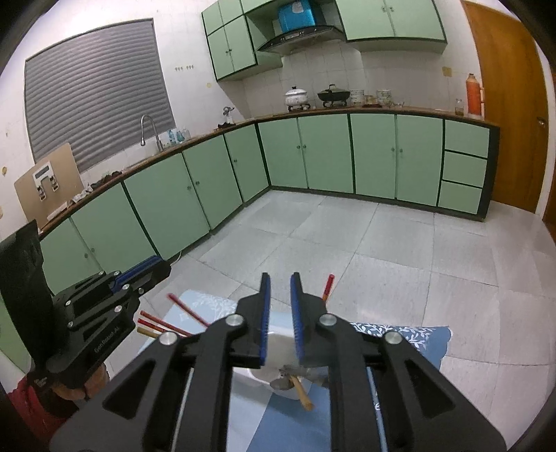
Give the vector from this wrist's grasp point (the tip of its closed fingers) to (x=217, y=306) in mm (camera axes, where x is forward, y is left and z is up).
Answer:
(329, 143, -147)

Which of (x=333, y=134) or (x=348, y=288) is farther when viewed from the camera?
(x=333, y=134)

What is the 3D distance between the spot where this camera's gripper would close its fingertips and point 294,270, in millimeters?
1130

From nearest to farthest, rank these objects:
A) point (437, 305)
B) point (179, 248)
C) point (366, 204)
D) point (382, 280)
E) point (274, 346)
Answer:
point (274, 346), point (437, 305), point (382, 280), point (179, 248), point (366, 204)

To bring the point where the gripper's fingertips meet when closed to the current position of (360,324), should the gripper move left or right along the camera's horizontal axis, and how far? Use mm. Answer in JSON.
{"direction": "right", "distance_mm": 157}

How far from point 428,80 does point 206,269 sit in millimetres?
2421

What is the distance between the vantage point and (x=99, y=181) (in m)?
1.067

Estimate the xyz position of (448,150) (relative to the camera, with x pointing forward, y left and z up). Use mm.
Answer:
(1062, -1185, 539)

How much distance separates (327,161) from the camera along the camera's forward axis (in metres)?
1.745

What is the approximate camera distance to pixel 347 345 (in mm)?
62

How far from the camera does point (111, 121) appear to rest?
125.2cm

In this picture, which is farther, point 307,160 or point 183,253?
point 307,160

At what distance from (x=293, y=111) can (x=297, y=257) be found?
4.636ft

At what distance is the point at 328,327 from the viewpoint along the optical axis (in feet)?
0.237

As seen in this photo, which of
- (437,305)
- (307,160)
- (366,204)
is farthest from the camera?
(307,160)

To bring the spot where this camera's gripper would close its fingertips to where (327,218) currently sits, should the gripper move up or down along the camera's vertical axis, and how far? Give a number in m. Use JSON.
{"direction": "up", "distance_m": 0.102}

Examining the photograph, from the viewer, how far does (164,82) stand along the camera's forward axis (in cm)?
152.1

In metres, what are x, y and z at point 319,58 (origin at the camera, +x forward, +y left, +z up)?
(1.635, -0.413, 1.713)

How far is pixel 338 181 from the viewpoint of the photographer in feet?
5.896

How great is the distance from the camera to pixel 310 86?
6.192 feet

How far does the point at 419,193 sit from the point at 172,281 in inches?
77.15

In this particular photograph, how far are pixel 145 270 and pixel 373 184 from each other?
1749 millimetres

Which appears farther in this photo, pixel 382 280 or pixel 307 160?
pixel 307 160

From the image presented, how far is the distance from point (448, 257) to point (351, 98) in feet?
4.915

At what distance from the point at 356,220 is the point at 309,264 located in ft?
1.807

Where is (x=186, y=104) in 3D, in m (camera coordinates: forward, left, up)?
(1.800, 0.962, 1.282)

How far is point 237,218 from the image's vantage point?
1.914 metres
